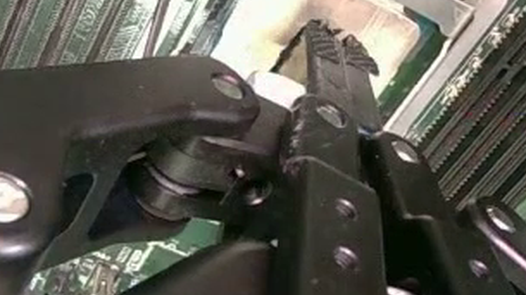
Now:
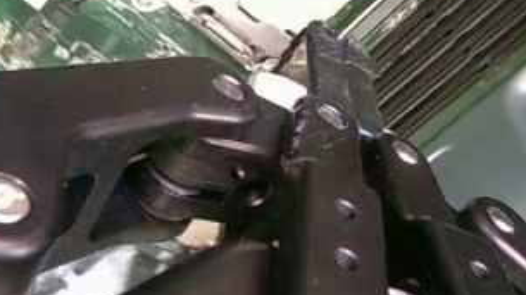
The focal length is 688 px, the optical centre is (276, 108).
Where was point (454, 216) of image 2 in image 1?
on the gripper
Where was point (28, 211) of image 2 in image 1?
on the gripper
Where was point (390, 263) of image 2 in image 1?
on the gripper
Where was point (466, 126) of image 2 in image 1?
out of view
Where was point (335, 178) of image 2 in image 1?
on the gripper
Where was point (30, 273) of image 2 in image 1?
on the gripper
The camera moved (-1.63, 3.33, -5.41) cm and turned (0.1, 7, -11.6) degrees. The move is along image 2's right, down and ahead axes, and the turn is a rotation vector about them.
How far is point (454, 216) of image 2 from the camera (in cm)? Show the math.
Same point in image 1: it moves with the camera, so can't triangulate
Depth by eye ≈ 11.5 cm
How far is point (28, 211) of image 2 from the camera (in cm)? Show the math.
Same point in image 1: it moves with the camera, so can't triangulate
Depth by eye ≈ 7.0 cm
